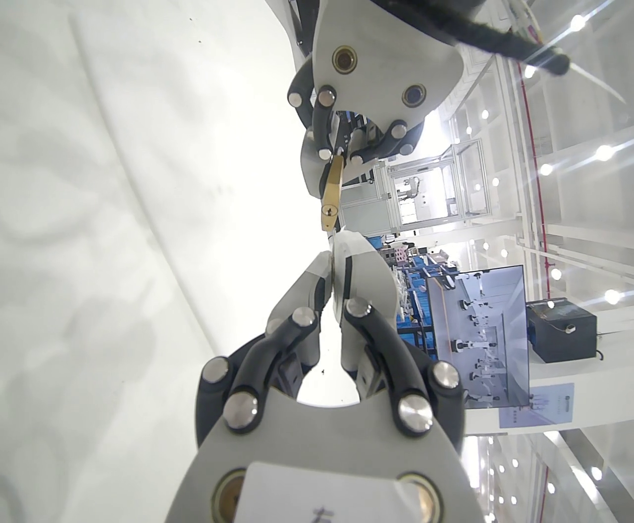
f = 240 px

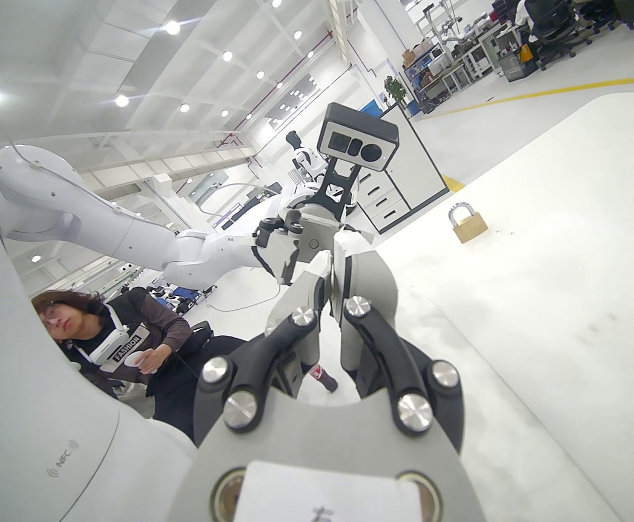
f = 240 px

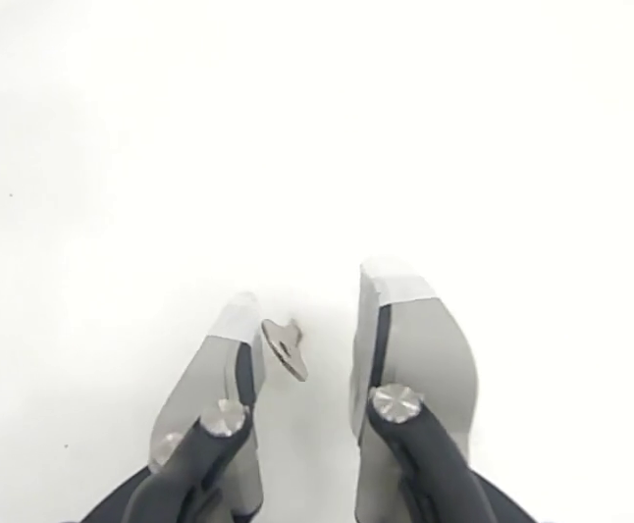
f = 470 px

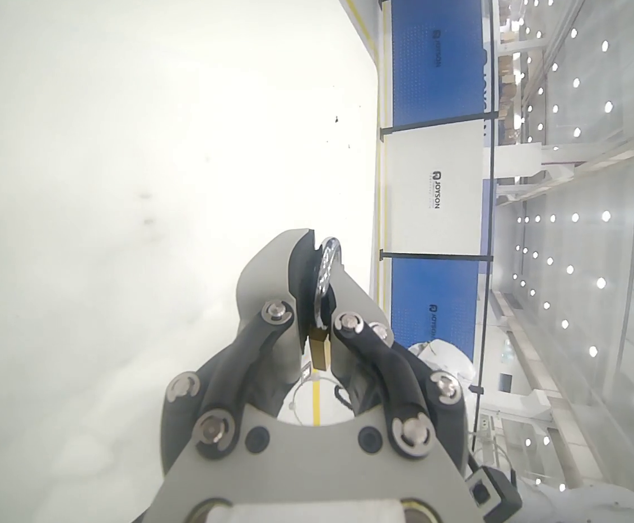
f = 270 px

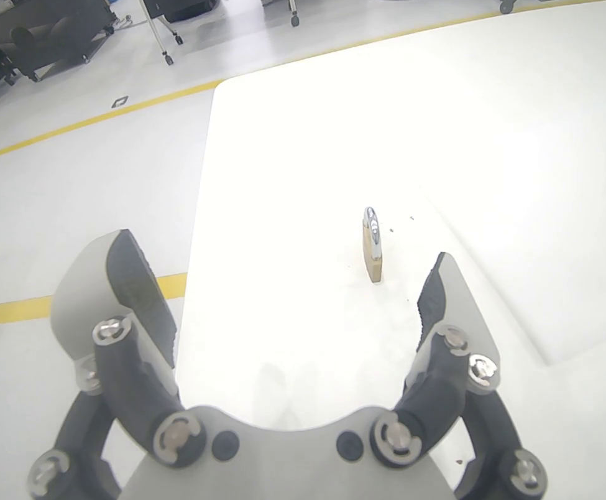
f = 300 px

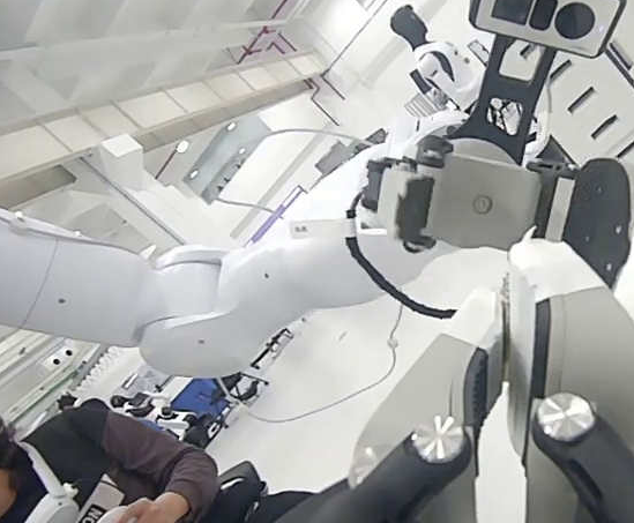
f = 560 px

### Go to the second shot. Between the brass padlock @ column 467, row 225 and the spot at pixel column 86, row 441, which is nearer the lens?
The spot at pixel column 86, row 441

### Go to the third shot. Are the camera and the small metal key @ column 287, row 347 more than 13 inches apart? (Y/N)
N

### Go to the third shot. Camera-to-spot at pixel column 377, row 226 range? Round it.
6 inches

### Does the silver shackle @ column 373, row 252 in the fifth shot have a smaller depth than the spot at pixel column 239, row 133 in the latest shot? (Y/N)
Y

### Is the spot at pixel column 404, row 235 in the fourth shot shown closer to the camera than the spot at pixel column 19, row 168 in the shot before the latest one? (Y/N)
N

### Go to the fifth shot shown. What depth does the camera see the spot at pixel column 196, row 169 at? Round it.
56 inches

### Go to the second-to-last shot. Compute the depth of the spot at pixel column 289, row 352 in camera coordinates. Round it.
9 inches

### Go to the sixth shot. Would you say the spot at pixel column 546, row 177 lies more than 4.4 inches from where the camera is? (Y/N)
Y

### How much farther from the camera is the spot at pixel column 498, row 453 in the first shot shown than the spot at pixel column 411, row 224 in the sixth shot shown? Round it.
165 inches

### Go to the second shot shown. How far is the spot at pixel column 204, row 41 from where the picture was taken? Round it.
146 inches

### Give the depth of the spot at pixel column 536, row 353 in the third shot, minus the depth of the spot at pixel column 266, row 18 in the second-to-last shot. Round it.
-80 inches

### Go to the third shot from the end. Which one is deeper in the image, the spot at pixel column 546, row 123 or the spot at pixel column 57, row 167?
The spot at pixel column 546, row 123

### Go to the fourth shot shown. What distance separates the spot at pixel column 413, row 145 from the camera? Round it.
109 inches

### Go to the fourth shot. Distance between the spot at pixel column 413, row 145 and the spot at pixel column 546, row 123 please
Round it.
225 inches

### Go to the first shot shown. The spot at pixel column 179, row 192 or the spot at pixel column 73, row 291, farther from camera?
The spot at pixel column 179, row 192

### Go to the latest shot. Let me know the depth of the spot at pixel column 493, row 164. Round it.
9 inches

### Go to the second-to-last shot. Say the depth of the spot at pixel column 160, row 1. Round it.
74 inches

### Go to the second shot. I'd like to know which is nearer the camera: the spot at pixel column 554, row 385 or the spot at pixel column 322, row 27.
The spot at pixel column 554, row 385

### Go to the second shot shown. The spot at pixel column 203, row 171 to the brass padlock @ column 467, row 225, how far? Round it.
262 inches

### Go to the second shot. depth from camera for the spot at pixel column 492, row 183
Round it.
18 inches

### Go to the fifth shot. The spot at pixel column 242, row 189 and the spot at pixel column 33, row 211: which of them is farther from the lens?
The spot at pixel column 33, row 211

